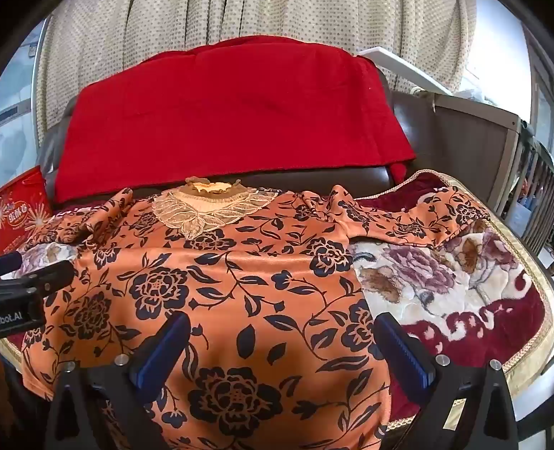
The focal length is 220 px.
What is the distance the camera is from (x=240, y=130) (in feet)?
1.942

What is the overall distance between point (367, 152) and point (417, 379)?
2.131 feet

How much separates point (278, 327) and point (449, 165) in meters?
0.897

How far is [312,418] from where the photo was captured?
5.49 inches

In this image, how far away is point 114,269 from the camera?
0.774 ft

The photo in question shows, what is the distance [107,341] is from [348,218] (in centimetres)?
42.6

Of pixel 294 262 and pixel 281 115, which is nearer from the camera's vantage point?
pixel 294 262

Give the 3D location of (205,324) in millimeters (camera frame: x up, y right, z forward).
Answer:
(-99, -73, 196)

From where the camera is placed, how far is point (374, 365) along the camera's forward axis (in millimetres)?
173

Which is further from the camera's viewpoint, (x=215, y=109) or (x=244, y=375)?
(x=215, y=109)

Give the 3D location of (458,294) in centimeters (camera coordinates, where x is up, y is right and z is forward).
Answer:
(-11.4, 32.7, 27.9)

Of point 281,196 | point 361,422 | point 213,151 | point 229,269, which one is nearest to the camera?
point 361,422

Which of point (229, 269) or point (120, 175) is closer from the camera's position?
point (229, 269)

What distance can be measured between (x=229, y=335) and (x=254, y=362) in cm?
3.6

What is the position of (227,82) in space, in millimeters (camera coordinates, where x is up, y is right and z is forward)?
(476, -163, 604)

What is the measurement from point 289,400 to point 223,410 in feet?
0.203

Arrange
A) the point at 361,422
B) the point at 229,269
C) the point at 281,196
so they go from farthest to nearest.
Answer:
the point at 281,196 → the point at 229,269 → the point at 361,422

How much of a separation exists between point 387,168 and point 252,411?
2.259 ft

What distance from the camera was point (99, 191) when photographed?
0.563m

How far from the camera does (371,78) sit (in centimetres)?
63.4

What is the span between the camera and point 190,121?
23.29 inches

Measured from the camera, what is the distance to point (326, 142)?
0.597 metres

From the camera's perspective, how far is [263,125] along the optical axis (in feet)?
1.951
